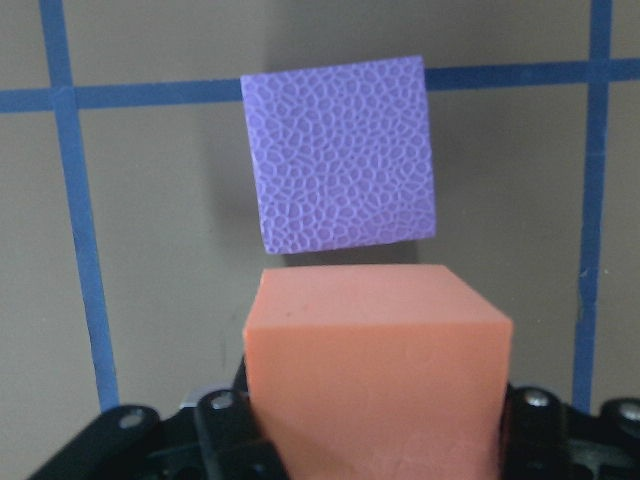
Which is further into the scene, the orange block @ (375, 350) or the purple block @ (339, 155)?
(a) the purple block
(b) the orange block
(a) the purple block
How much jaw opening does the purple block @ (339, 155) require?
(a) 58 mm
(b) 29 mm
(a) 58 mm
If you measured straight from the purple block @ (339, 155) to the orange block @ (375, 350) with a ruler, what would you get?
(a) 145 mm
(b) 68 mm
(b) 68 mm
How far does the camera sit from the brown table @ (160, 250)?
(a) 86 mm
(b) 138 mm
(c) 221 mm
(c) 221 mm
